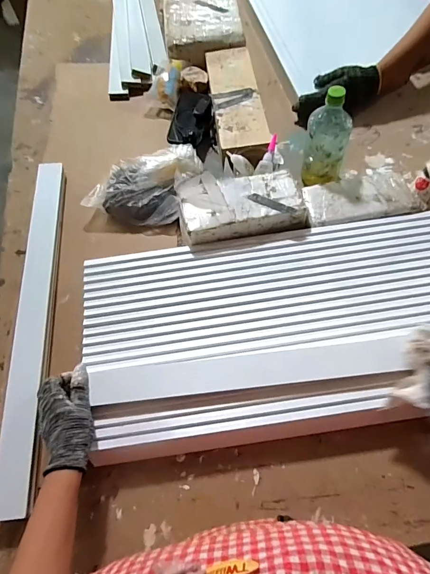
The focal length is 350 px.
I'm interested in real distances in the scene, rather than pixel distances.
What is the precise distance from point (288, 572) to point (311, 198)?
61.1 centimetres

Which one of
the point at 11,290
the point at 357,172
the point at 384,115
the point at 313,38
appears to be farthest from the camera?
the point at 313,38

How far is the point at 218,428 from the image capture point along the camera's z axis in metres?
0.559

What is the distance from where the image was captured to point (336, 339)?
582 millimetres

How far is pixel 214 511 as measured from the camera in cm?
50.6

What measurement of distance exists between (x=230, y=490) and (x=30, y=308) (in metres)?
0.452

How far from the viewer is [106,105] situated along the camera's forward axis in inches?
37.21

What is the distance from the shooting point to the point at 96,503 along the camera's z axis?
0.522 metres

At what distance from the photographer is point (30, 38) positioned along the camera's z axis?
1090 mm

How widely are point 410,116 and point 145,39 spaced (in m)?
0.750

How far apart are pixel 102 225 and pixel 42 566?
1.852ft

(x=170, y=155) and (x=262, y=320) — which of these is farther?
(x=170, y=155)

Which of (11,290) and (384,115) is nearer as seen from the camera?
(11,290)

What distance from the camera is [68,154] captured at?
86.1cm

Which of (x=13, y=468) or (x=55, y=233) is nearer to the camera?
(x=13, y=468)

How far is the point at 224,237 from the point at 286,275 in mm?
136

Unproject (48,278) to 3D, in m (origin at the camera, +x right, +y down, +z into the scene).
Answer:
(-0.312, -0.016, 0.664)

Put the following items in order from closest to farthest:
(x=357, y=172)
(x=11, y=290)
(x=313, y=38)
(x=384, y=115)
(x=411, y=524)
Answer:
(x=411, y=524), (x=11, y=290), (x=357, y=172), (x=384, y=115), (x=313, y=38)

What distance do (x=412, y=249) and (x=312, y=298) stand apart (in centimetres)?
20.8

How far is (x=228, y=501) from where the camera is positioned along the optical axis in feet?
1.675

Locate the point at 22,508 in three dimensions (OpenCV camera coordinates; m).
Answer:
(-0.275, 0.315, 0.507)

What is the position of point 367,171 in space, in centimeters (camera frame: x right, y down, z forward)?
(33.8, -25.7, 78.9)

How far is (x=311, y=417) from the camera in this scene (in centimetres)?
54.4
